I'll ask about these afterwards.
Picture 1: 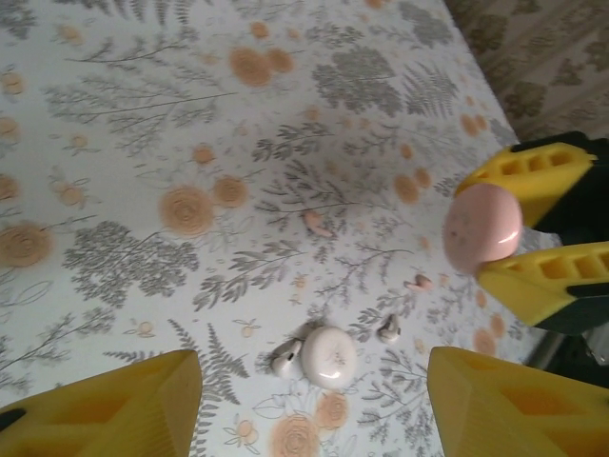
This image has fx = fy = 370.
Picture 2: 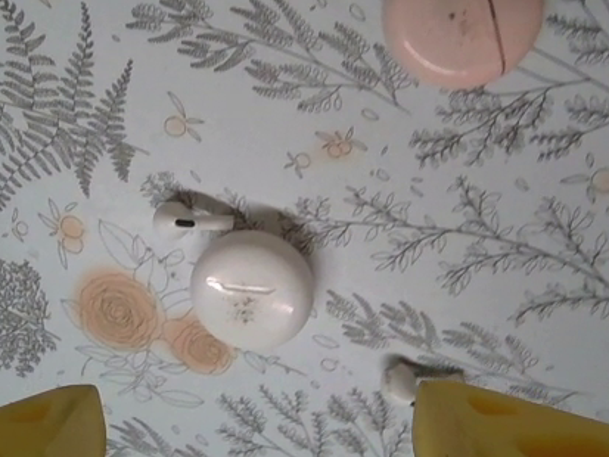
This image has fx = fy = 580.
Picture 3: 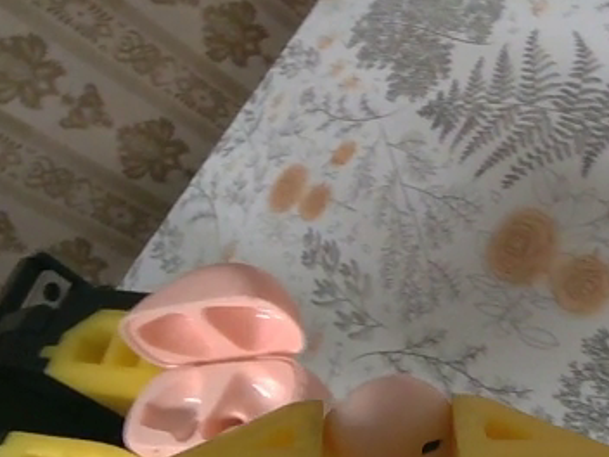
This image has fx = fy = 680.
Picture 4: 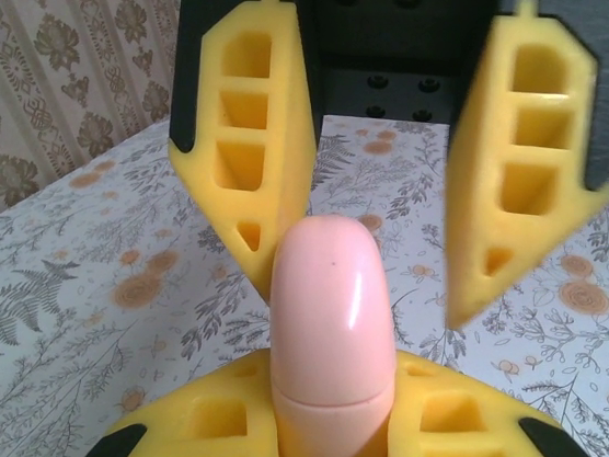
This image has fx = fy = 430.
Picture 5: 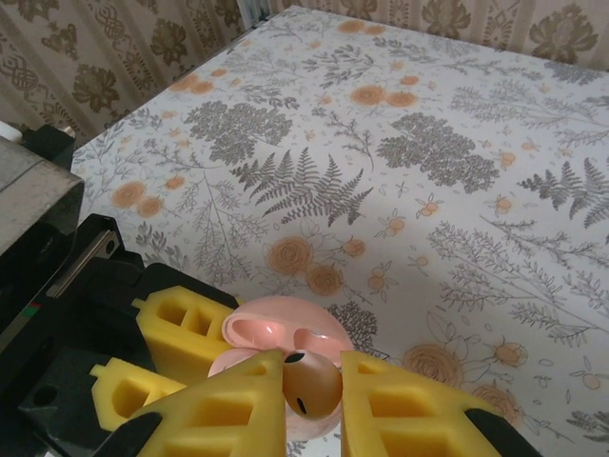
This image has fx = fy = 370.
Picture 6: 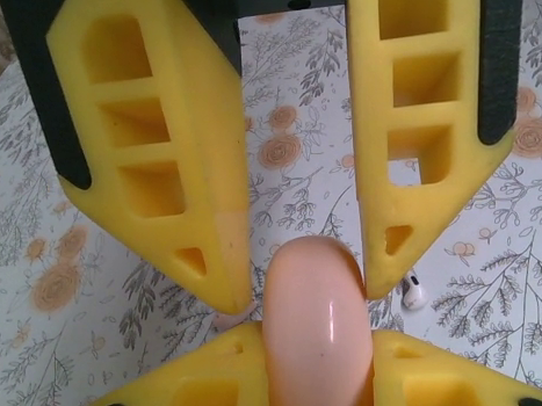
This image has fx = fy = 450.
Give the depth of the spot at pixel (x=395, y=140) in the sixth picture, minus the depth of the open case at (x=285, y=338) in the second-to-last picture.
-5.4 centimetres
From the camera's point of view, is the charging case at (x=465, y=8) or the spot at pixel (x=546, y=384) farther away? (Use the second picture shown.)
The spot at pixel (x=546, y=384)
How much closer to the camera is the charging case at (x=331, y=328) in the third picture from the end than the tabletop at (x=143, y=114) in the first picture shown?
23.2 centimetres
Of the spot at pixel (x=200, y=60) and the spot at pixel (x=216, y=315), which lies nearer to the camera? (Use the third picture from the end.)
The spot at pixel (x=200, y=60)
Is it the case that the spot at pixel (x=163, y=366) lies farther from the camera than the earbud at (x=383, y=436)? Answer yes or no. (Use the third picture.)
Yes
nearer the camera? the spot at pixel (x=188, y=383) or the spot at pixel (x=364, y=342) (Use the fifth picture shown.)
The spot at pixel (x=188, y=383)
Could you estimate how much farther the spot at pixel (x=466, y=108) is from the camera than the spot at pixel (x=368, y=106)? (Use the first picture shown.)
Approximately 13.1 centimetres
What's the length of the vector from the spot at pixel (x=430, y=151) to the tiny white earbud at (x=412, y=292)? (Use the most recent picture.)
Approximately 21.6 centimetres
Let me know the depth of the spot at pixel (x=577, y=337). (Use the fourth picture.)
Approximately 32.1 centimetres
